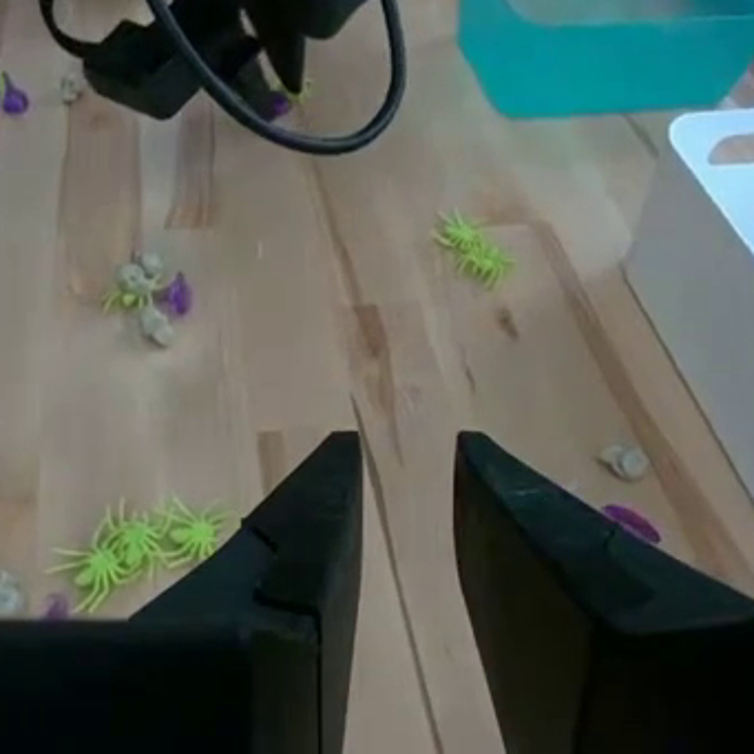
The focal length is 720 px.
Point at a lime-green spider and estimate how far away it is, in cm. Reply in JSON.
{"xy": [193, 529], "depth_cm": 27.4}
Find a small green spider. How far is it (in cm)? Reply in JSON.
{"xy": [100, 569], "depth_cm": 26.2}
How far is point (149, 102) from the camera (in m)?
0.326
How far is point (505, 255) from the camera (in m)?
0.380
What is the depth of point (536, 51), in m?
0.419
